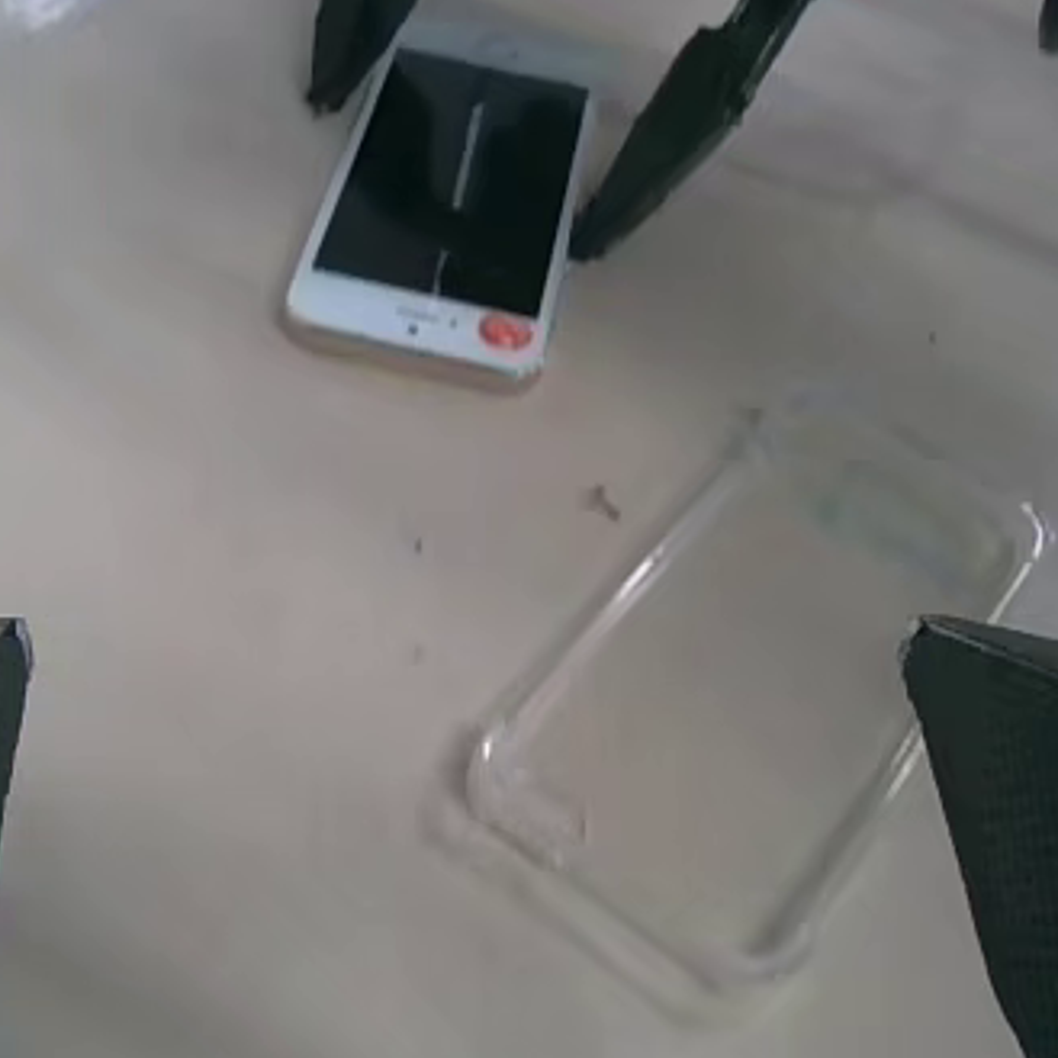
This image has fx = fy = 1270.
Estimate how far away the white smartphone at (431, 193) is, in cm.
28.5
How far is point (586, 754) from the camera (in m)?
0.213
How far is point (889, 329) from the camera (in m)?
0.280
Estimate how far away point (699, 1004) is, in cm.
18.9
